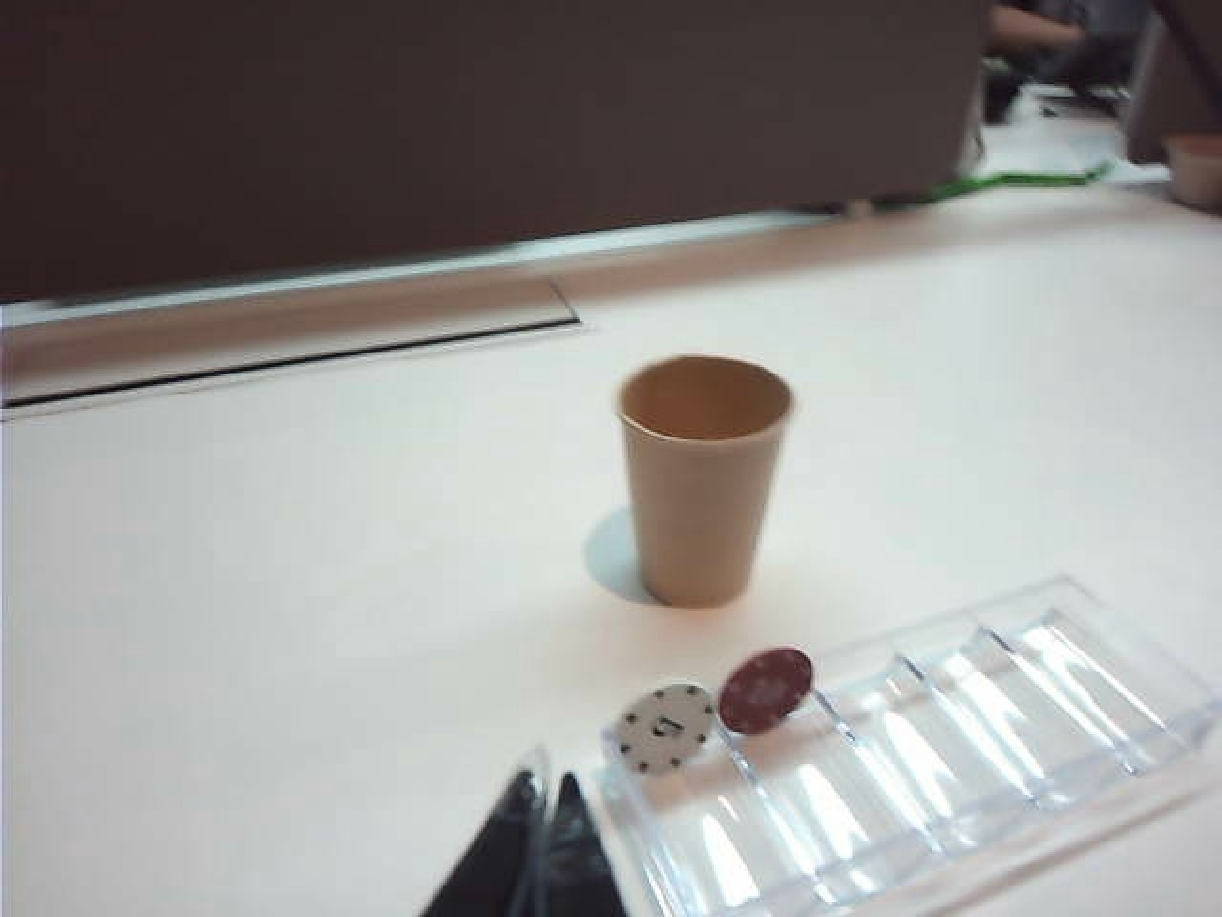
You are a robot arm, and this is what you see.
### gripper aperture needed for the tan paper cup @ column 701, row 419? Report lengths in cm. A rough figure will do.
6

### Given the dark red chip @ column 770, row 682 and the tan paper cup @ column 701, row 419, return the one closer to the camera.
dark red chip

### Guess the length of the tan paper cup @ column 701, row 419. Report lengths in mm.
106

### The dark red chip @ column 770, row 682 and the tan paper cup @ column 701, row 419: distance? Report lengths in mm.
125

